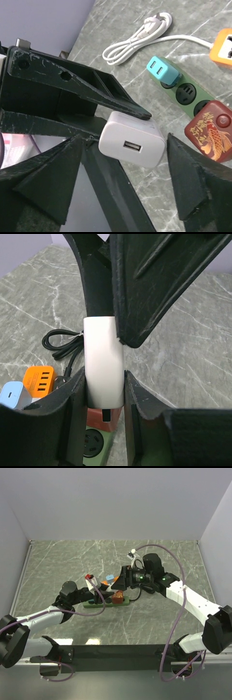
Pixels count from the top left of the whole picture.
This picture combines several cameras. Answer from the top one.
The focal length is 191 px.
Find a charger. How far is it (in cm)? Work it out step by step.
Location: (131, 140)
Endpoints: (102, 129), (165, 148)
Span in the image = √((165 − 102)² + (148 − 129)²) = 66 px
Actual span ≈ 4.6 cm
Depth = focal length × actual span ÷ span in the image = 191 × 4.6 ÷ 66 = 13.3 cm
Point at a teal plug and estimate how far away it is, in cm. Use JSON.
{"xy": [162, 70], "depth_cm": 29.2}
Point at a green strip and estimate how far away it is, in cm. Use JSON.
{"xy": [189, 94], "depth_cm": 30.5}
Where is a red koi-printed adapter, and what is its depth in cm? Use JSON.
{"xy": [217, 129], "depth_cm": 20.9}
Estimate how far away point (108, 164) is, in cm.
46.6
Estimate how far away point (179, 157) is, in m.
0.104
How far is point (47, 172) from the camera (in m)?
0.088
